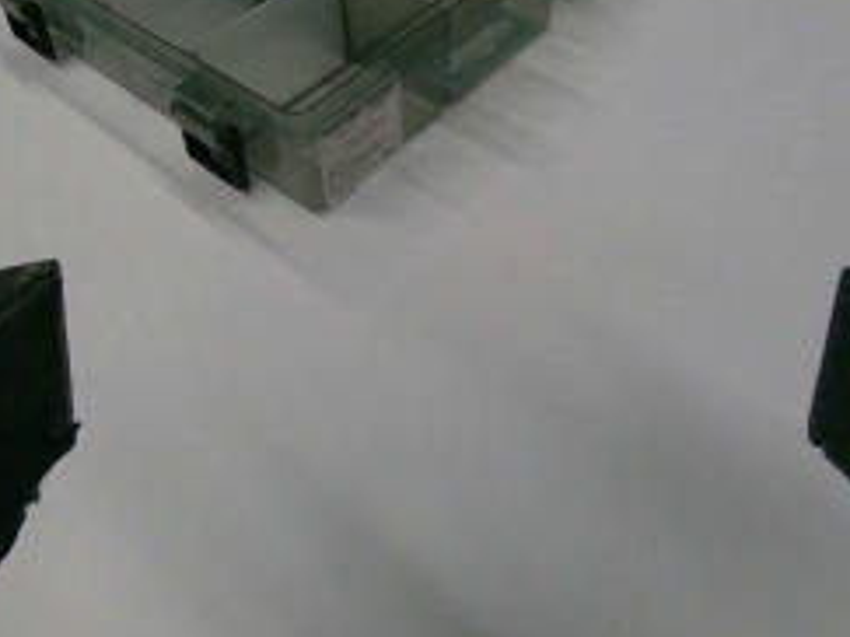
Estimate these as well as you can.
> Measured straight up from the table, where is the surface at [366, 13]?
It's 0.028 m up.
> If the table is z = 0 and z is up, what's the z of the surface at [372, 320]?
Its height is 0.000 m.
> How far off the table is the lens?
The camera is at 0.170 m.
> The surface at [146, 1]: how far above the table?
Its height is 0.036 m.
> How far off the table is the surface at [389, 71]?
It's 0.036 m up.
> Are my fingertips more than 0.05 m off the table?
Yes.
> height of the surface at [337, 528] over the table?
Its height is 0.000 m.
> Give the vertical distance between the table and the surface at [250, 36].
It's 0.036 m up.
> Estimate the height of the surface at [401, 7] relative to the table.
Its height is 0.035 m.
